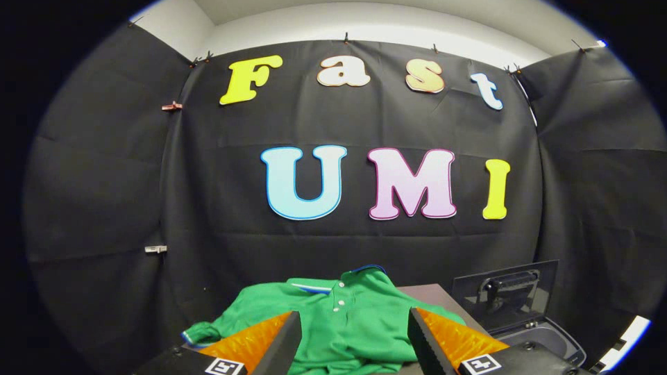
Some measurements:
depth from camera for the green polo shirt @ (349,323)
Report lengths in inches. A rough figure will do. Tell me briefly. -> About 7 inches from the camera.
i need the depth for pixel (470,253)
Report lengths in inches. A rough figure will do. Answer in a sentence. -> I'd estimate 31 inches.
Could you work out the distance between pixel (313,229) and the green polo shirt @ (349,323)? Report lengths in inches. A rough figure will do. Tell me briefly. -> ~26 inches
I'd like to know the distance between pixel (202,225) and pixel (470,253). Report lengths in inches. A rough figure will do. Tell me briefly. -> Best guess: 45 inches.
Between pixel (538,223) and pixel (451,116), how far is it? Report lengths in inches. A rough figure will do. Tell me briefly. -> Around 30 inches.
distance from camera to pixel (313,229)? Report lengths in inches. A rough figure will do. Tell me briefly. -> Roughly 33 inches.
